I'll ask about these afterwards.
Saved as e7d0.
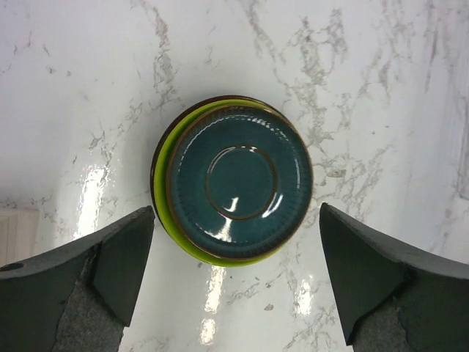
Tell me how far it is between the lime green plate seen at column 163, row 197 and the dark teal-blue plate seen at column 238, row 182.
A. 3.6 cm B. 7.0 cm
B.
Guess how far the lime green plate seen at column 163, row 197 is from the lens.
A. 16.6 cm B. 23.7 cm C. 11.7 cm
B.
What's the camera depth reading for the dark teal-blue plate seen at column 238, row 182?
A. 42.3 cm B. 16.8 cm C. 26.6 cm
C.
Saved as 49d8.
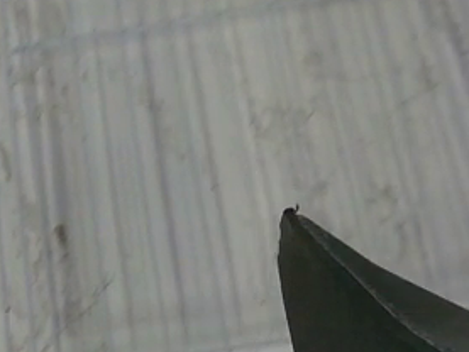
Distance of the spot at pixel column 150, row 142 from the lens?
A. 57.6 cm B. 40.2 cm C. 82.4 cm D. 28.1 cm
B.
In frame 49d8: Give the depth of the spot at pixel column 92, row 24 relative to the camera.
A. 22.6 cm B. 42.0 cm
B.
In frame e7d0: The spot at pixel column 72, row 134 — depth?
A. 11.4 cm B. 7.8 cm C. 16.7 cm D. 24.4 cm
D.
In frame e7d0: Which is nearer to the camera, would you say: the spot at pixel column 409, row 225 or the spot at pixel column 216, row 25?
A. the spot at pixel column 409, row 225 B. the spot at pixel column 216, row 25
B.
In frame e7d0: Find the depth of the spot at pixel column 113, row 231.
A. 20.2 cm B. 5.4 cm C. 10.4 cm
C.
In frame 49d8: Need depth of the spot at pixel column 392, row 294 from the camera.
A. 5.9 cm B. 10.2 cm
B.
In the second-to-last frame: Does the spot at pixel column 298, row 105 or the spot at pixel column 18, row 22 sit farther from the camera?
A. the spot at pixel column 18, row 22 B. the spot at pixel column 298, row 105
B.
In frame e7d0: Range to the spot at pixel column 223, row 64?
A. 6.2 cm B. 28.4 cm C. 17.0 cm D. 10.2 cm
B.
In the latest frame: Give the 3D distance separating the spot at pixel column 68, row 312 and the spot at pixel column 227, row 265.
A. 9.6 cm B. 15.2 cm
A.
